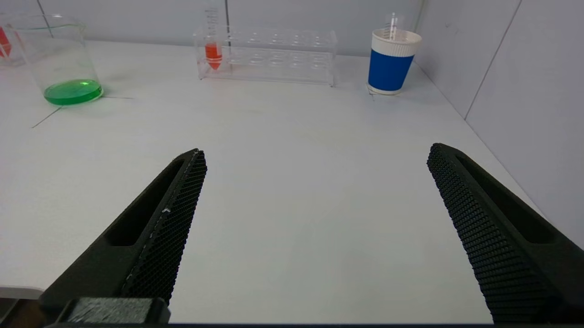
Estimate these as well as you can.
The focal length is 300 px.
0.1 m of clearance, enough for the paper cup?
Options: Yes | No
Yes
From the camera, how far is the paper cup?
Options: 0.747 m | 0.451 m | 0.272 m
0.451 m
